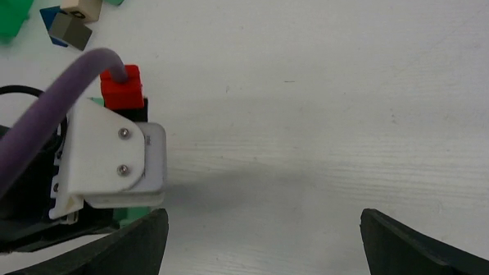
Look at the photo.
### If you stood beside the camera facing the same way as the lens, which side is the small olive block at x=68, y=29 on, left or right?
Left

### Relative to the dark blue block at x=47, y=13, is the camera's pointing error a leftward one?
No

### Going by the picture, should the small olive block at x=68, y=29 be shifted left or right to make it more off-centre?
Left

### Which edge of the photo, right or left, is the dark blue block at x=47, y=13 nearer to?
Left

